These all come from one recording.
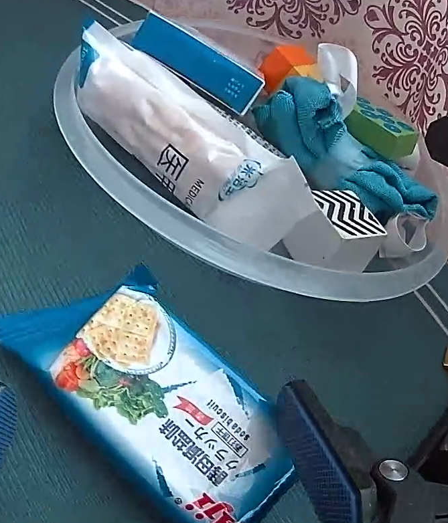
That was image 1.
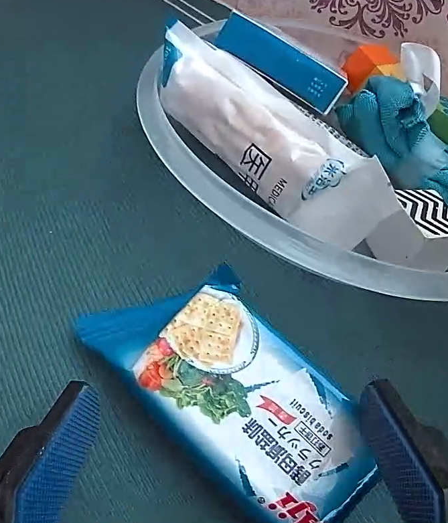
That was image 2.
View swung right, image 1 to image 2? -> no
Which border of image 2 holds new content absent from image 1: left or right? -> left
